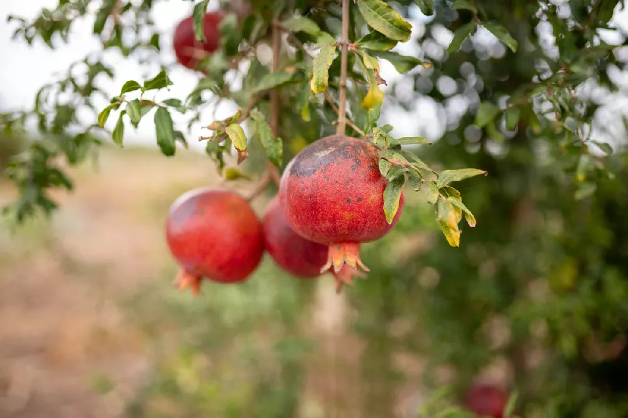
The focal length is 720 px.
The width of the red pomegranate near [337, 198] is 81 millimetres.
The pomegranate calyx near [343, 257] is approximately 23 millimetres in width.
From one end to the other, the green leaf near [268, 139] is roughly 47 millimetres.
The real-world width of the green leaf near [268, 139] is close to 15 millimetres.
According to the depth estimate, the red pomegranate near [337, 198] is 484 millimetres from the camera.
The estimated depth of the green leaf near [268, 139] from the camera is 546 millimetres.
